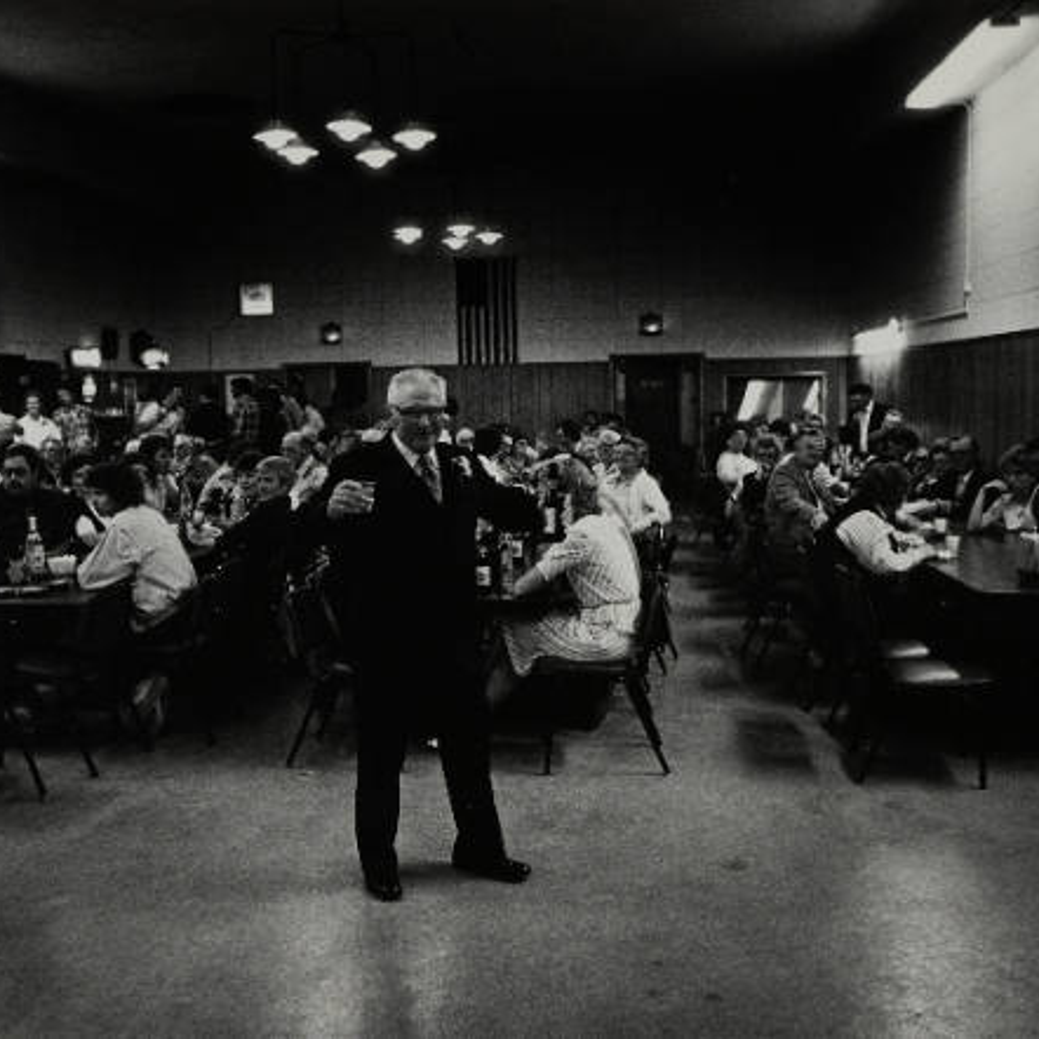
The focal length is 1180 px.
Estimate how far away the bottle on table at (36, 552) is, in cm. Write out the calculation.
Endpoints: (32, 516), (36, 579)
Real size ≈ 30.4 cm
Size in the image = sqrt((36 - 32)^2 + (579 - 516)^2) = 63 px
Distance from the camera = focal length * real size / size in the image = 1180 * 30.4 / 63 = 569.4 cm
